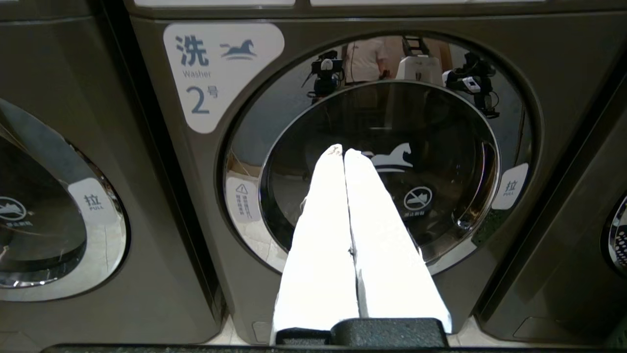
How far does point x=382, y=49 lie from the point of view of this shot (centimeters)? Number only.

40

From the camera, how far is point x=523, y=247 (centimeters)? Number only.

72

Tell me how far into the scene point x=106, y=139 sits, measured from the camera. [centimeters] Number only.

49

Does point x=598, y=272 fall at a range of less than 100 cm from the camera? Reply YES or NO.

YES.

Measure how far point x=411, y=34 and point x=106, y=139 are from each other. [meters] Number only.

0.46

